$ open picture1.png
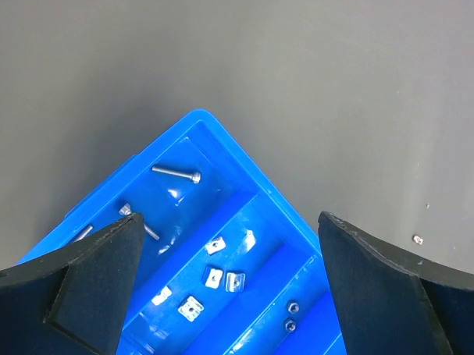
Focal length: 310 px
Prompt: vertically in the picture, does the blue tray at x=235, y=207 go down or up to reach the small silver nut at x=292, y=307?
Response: down

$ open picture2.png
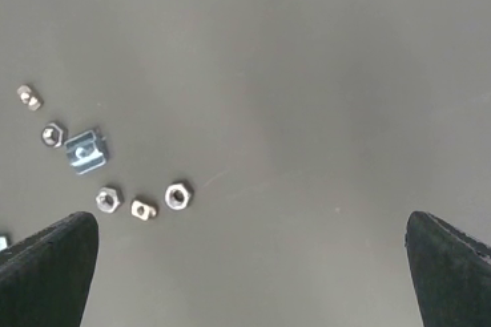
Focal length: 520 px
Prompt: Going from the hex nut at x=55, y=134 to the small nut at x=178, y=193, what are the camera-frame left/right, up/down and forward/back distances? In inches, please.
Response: right 2.8; down 1.2; back 0.6

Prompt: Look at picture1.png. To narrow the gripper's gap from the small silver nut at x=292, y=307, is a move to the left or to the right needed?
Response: right

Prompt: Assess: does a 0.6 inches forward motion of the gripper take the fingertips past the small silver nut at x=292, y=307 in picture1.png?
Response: No

